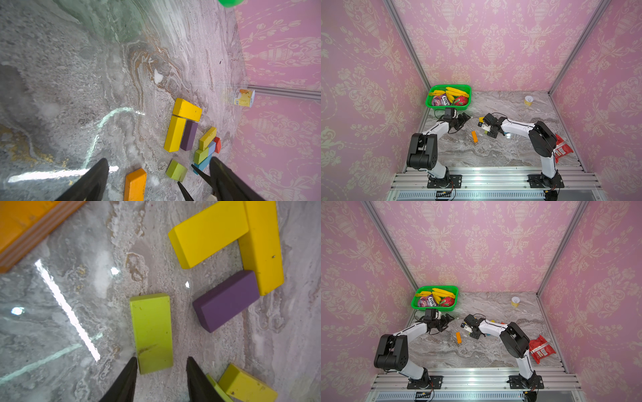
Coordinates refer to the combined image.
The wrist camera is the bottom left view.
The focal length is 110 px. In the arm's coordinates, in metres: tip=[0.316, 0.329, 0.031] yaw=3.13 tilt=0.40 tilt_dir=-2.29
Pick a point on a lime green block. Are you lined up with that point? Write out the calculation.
Lime green block: at (151, 333)
Going straight down, the gripper lands at: (161, 363)
Gap right in the image: about -0.008 m
Gap up in the image: about 0.027 m
Image right, in the arm's axes = (cos(yaw), sin(yaw)) = (cos(3.13), sin(3.13)) = (-1.000, 0.012)
Image up, in the arm's axes = (-sin(yaw), cos(yaw)) = (-0.012, -1.000)
Move = gap right * image right + gap up * image up = -0.008 * (-1.000, 0.012) + 0.027 * (-0.012, -1.000) = (0.008, -0.027) m
New position = tip + move = (0.316, 0.329) + (0.008, -0.027) = (0.324, 0.302) m
Distance to move = sqrt(0.008^2 + (-0.027)^2) = 0.028 m
Lined up (within 0.02 m)? 0.028 >= 0.02, so no
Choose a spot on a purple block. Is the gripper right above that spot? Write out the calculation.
Purple block: at (226, 300)
Going straight down, the gripper lands at: (161, 363)
Gap right in the image: about 0.058 m
Gap up in the image: about 0.049 m
Image right, in the arm's axes = (cos(yaw), sin(yaw)) = (cos(3.13), sin(3.13)) = (-1.000, 0.012)
Image up, in the arm's axes = (-sin(yaw), cos(yaw)) = (-0.012, -1.000)
Move = gap right * image right + gap up * image up = 0.058 * (-1.000, 0.012) + 0.049 * (-0.012, -1.000) = (-0.059, -0.048) m
New position = tip + move = (0.316, 0.329) + (-0.059, -0.048) = (0.257, 0.281) m
Distance to move = sqrt((-0.059)^2 + (-0.048)^2) = 0.076 m
Lined up (within 0.02 m)? 0.076 >= 0.02, so no
